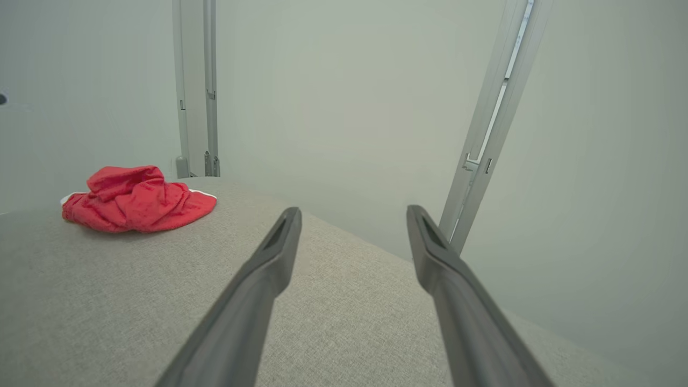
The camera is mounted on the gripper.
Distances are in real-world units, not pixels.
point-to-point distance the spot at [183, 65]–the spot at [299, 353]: 123.0 cm
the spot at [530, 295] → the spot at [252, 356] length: 70.7 cm
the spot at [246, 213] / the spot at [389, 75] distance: 46.6 cm
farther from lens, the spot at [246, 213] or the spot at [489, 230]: the spot at [489, 230]
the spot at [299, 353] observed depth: 23.1 cm
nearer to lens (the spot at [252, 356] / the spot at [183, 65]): the spot at [252, 356]
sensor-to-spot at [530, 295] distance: 58.6 cm
